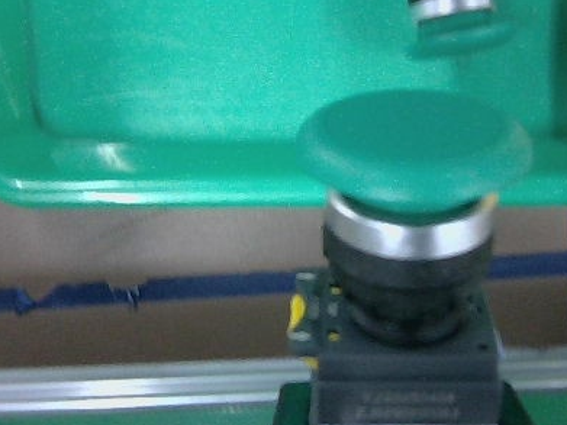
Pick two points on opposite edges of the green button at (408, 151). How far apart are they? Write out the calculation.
Physical span ≈ 4.1 cm
Opposite edges: (298, 151), (532, 151)
Span in pixels = 532 - 298 = 234 px
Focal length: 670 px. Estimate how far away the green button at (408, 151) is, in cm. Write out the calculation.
Depth = focal length * physical span / span in pixels = 670 * 4.1 / 234 = 11.7 cm
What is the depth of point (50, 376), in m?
0.22
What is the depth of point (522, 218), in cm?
26.5
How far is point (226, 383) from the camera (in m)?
0.21
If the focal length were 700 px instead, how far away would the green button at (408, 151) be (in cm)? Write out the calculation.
Depth = focal length * physical span / span in pixels = 700 * 4.1 / 234 = 12.3 cm
